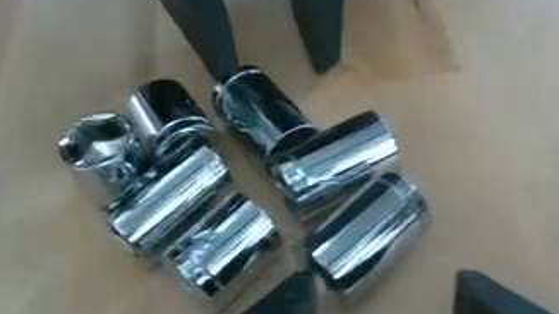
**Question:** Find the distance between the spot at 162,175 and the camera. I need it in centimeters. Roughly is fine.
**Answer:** Around 13 cm

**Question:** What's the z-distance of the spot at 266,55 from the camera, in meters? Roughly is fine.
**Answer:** Around 0.17 m

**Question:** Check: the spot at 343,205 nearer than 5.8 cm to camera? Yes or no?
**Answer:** No

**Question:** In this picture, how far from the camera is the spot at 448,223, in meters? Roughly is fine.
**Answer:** Around 0.12 m

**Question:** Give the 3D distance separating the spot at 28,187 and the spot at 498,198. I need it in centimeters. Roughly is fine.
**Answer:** Around 12 cm

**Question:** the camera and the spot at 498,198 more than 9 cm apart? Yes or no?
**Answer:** Yes

